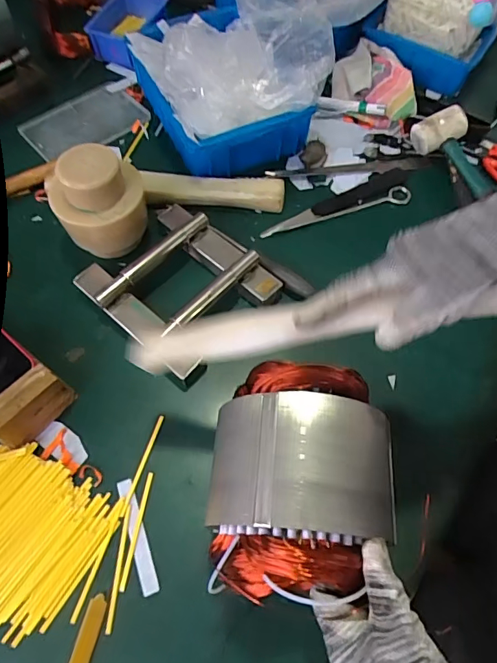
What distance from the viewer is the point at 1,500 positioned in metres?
0.451

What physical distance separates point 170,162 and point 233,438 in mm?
453

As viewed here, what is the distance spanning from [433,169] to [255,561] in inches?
24.11

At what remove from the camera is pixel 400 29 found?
0.709 metres

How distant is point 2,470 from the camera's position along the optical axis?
0.464 meters

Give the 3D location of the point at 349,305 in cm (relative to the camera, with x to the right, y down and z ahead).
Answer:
(7.2, -1.9, 32.0)

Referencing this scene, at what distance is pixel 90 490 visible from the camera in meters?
0.468

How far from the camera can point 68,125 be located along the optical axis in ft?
2.313

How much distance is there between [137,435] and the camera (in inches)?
19.53

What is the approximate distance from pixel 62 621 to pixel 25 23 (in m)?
0.895

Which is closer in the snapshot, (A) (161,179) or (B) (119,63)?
(A) (161,179)

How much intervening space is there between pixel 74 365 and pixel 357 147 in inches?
20.48

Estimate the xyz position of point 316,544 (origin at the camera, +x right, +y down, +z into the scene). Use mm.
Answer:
(49, 154, 327)

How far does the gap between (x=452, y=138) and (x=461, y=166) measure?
0.041 meters

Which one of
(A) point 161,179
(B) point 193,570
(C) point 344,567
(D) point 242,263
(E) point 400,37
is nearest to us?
(C) point 344,567

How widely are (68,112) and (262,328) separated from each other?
57.2cm

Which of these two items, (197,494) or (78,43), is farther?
(78,43)

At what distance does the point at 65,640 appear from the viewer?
16.19 inches

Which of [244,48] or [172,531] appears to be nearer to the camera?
[172,531]

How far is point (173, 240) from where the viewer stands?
0.565 m

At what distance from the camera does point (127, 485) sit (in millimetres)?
472

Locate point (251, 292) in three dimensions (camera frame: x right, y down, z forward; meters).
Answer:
(0.004, -0.048, 0.556)

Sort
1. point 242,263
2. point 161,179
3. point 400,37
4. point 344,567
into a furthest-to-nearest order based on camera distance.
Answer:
point 400,37 > point 161,179 > point 242,263 > point 344,567
